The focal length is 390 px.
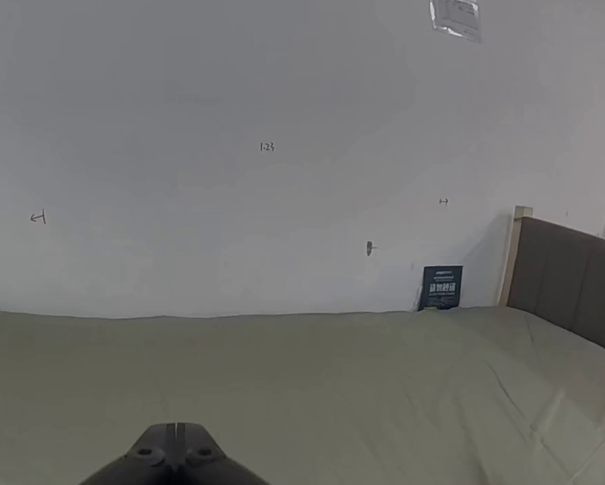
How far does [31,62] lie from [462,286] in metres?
1.55

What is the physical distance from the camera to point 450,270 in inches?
52.59

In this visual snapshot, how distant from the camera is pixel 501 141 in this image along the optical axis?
1310 millimetres

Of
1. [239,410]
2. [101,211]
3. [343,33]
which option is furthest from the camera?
[343,33]

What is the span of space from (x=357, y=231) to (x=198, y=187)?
1.599 ft

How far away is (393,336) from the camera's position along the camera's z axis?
1.01 metres

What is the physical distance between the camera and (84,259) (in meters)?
0.95

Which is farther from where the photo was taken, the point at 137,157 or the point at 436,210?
the point at 436,210

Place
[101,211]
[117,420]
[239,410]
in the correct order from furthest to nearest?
1. [101,211]
2. [239,410]
3. [117,420]

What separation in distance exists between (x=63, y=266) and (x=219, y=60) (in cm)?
72.5

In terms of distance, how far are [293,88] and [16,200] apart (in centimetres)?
84.3

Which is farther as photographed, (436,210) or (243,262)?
(436,210)

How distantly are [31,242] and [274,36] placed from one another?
2.957 ft

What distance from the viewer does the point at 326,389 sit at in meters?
0.73

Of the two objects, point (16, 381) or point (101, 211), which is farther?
point (101, 211)

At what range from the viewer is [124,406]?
577 mm

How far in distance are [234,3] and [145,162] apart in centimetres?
51.8

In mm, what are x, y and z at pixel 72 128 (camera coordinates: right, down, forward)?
(-591, -318, 880)

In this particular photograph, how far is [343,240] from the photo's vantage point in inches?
46.53

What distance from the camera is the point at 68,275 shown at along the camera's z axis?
94.6cm

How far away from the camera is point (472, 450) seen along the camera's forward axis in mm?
579

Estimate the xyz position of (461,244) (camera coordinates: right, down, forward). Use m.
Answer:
(0.564, 0.002, 1.330)

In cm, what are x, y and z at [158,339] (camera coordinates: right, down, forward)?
(-32.9, 22.9, 84.6)
